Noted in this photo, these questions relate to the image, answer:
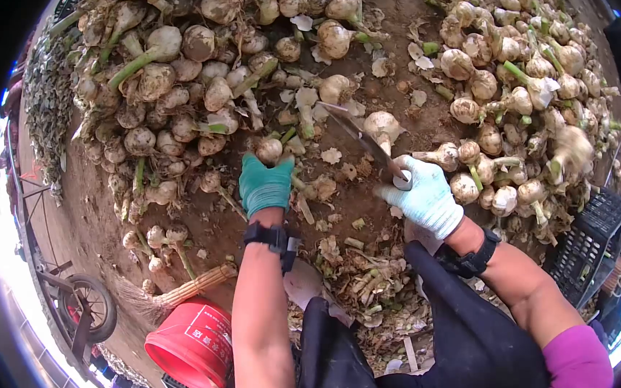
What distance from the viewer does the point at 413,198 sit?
23.8 centimetres

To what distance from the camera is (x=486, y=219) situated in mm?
373

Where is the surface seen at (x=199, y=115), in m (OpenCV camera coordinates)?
(-0.188, -0.130, 0.324)

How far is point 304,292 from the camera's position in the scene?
0.43 m

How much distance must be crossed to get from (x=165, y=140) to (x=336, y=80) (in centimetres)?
30.4

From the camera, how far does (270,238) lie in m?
0.28

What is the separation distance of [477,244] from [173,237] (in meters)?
0.58

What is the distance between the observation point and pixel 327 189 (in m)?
0.39

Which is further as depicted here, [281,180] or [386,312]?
[386,312]

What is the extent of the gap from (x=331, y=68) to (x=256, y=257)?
0.31 metres

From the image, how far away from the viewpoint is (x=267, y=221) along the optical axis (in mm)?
293

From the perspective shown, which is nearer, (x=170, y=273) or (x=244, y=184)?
(x=244, y=184)

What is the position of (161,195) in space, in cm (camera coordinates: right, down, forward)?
(-28.1, 0.1, 35.0)

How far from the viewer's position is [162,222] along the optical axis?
501 millimetres

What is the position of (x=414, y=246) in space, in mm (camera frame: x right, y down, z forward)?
(150, 76, 292)

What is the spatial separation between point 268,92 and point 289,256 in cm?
27.0

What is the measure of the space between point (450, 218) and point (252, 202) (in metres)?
0.26

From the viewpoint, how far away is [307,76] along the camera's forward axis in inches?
12.89

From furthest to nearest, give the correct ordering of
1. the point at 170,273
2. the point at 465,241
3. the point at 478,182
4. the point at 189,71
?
the point at 170,273, the point at 478,182, the point at 189,71, the point at 465,241

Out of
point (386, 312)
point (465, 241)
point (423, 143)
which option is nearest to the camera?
point (465, 241)

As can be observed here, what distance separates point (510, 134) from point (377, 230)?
1.058 feet

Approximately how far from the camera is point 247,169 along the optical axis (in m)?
0.32

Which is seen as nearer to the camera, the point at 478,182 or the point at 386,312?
the point at 478,182
